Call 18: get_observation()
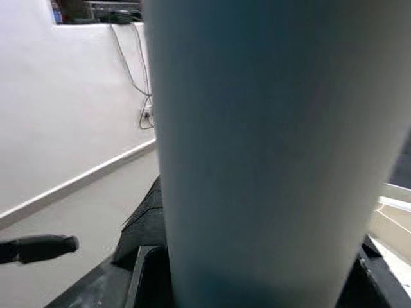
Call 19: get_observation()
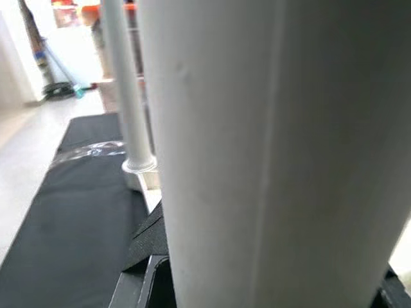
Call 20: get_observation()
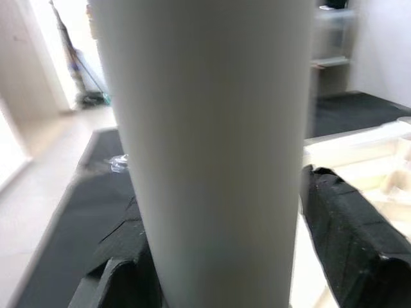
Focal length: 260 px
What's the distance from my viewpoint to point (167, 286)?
around 6.2 centimeters
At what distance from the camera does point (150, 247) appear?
around 6.2 centimeters
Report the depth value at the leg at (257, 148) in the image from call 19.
around 4.4 centimeters
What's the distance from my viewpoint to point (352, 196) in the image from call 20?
around 7.4 centimeters
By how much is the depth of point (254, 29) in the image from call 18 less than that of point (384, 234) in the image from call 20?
2.2 centimeters
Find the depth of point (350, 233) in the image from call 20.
around 6.2 centimeters
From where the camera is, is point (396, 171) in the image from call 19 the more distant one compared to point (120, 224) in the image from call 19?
no
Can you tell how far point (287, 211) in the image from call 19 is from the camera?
around 4.8 centimeters
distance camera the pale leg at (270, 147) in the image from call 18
around 4.4 centimeters
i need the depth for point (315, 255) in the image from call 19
around 5.3 centimeters
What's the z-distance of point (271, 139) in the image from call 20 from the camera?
around 5.0 centimeters
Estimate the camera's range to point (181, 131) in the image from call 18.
around 4.9 centimeters
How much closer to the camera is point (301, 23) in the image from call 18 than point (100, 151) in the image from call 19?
44.6 centimeters
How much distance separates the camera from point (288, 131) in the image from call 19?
around 4.2 centimeters
